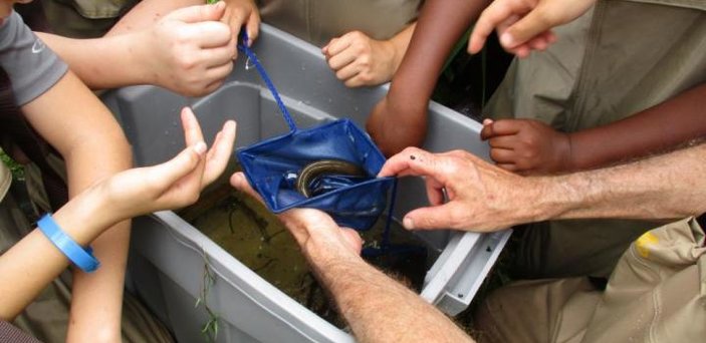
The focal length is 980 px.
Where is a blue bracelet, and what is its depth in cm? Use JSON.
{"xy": [68, 245], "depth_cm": 82.6}
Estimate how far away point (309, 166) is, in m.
0.994
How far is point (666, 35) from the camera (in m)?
0.972
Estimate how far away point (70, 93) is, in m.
0.902
